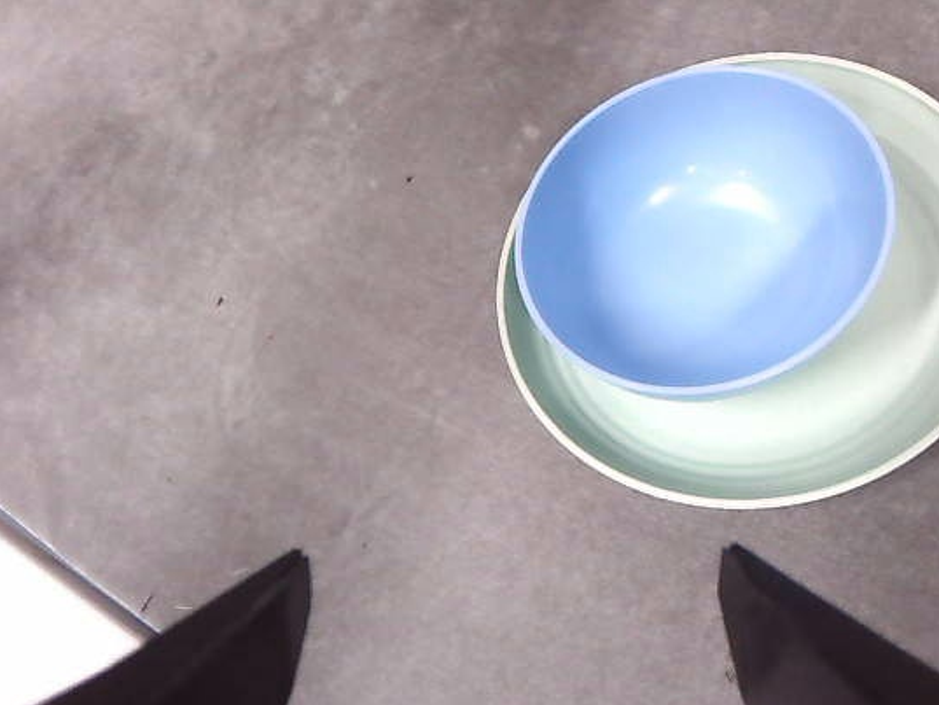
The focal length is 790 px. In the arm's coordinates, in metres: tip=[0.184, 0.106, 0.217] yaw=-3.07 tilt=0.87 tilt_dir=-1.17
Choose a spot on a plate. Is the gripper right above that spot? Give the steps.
Plate: pixel (847, 417)
Going straight down, the gripper lands at: (701, 679)
Error right in the picture ≈ 0.064 m
Error up in the picture ≈ 0.093 m
Picture right, in the arm's axes = (cos(yaw), sin(yaw)) = (cos(-3.07), sin(-3.07)) = (-0.997, -0.072)
Picture up, in the arm's axes = (-sin(yaw), cos(yaw)) = (0.072, -0.997)
Move = error right × picture right + error up × picture up = 0.064 × (-0.997, -0.072) + 0.093 × (0.072, -0.997) = (-0.057, -0.097) m
Target = tip + move = (0.184, 0.106) + (-0.057, -0.097) = (0.127, 0.009) m
Length of the move = √((-0.057)² + (-0.097)²) = 0.113 m
Lined up (within 0.02 m)? 0.113 ≥ 0.02, so no
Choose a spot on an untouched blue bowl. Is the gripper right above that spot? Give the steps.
Untouched blue bowl: pixel (703, 233)
Going straight down, the gripper lands at: (701, 679)
Error right in the picture ≈ 0.019 m
Error up in the picture ≈ 0.188 m
Picture right, in the arm's axes = (cos(yaw), sin(yaw)) = (cos(-3.07), sin(-3.07)) = (-0.997, -0.072)
Picture up, in the arm's axes = (-sin(yaw), cos(yaw)) = (0.072, -0.997)
Move = error right × picture right + error up × picture up = 0.019 × (-0.997, -0.072) + 0.188 × (0.072, -0.997) = (-0.005, -0.189) m
Target = tip + move = (0.184, 0.106) + (-0.005, -0.189) = (0.179, -0.083) m
Length of the move = √((-0.005)² + (-0.189)²) = 0.189 m
Lined up (within 0.02 m)? 0.189 ≥ 0.02, so no
